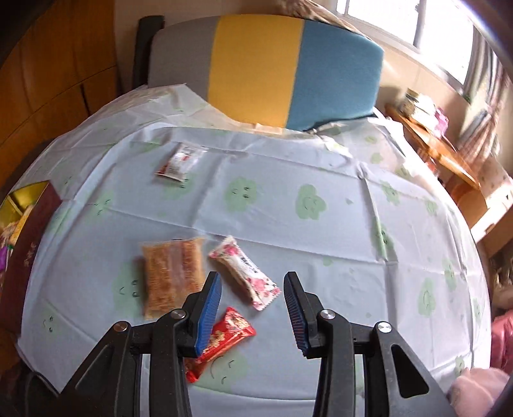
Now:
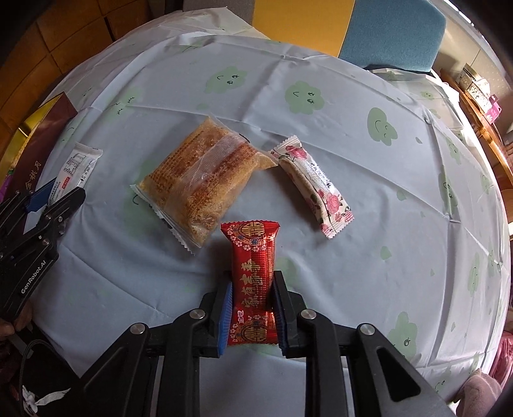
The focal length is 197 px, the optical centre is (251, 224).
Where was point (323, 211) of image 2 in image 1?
[252, 292]
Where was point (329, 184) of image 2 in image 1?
[256, 271]
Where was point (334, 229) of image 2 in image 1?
[263, 303]
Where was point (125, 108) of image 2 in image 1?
[103, 209]
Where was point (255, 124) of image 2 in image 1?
[201, 228]
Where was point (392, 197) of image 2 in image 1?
[318, 265]
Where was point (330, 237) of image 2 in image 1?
[260, 310]
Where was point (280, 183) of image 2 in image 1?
[221, 275]
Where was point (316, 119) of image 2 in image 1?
[250, 213]
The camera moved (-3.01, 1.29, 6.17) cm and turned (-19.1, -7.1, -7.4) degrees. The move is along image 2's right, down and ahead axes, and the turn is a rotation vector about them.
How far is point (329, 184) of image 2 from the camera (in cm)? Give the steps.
Match in image 1: (256, 271)
Lens distortion: too large to triangulate
Depth ≈ 13.6 cm
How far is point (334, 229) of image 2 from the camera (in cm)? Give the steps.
Match in image 1: (263, 303)
Lens distortion: too large to triangulate
Depth ≈ 13.3 cm
